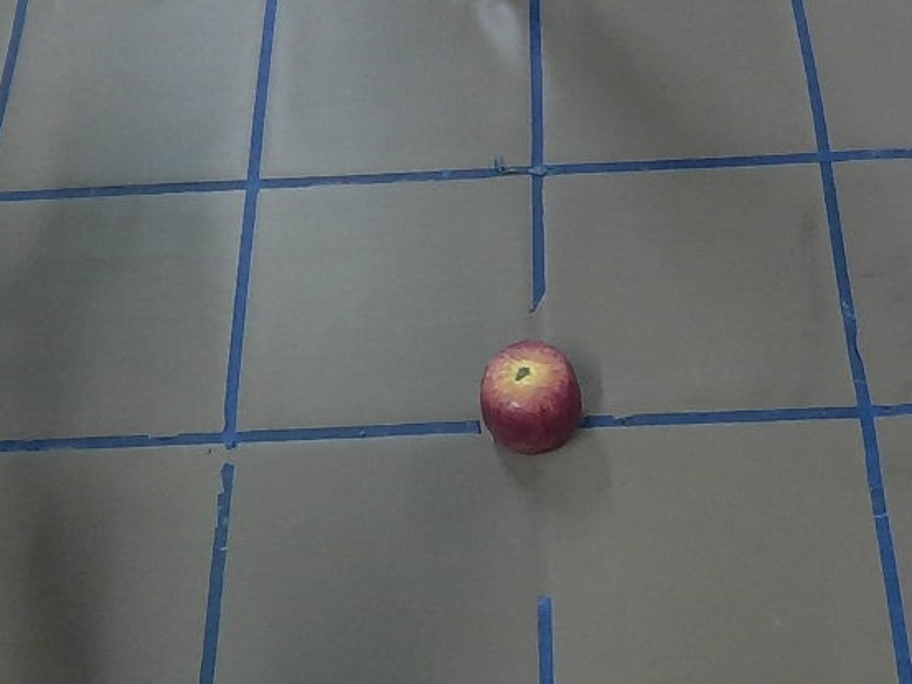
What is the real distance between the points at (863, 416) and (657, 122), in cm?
31.7
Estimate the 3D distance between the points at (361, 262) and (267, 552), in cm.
25.7
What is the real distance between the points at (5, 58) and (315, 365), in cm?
45.5
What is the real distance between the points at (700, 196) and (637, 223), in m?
0.06
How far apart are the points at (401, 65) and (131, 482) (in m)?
0.45
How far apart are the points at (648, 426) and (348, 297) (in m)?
0.27
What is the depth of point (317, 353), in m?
0.92
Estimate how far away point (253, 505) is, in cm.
87.0
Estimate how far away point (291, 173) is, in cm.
99.3
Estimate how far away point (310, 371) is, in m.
0.91
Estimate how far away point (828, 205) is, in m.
0.95
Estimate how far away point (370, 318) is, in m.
0.93
